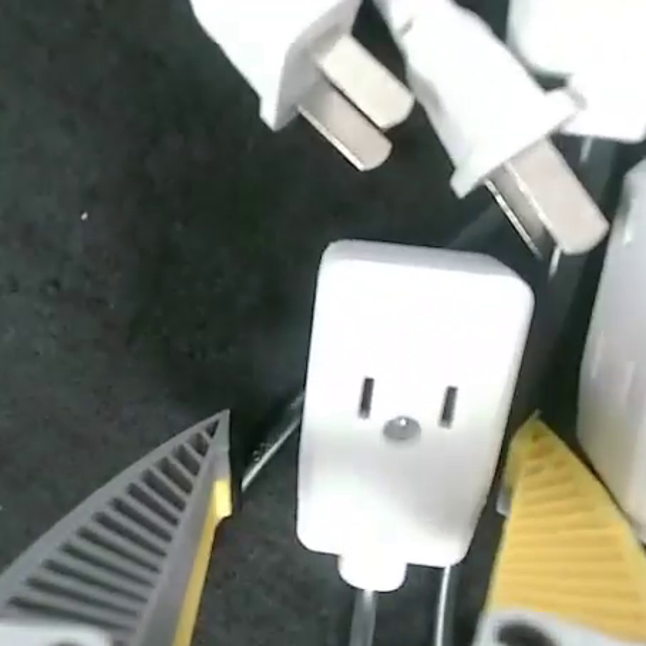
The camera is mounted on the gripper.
Prompt: Next: overall length of the outlet socket.
Response: I'd guess 2.6 inches.

Prompt: Give me the width of the outlet socket, please.
Response: Approximately 1.4 inches.

Prompt: For my depth test, please say which of the outlet socket and the black cloth is the farther object.
Response: I think the black cloth.

